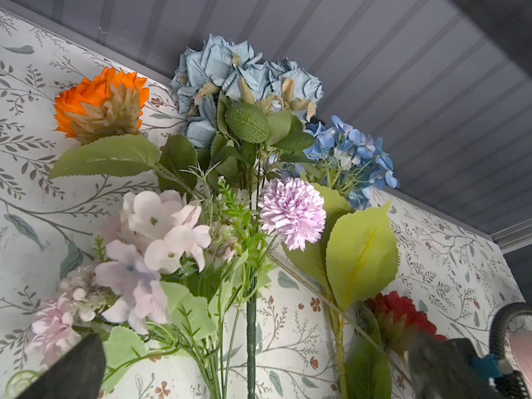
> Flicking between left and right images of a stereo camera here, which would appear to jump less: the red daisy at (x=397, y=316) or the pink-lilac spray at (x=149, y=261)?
the red daisy
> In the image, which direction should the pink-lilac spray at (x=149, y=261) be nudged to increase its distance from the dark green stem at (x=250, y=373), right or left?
left
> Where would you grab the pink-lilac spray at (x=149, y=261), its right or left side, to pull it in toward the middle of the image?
right
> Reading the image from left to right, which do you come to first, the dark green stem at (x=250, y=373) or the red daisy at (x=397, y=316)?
the dark green stem
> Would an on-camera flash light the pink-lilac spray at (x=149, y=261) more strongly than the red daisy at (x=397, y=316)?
yes
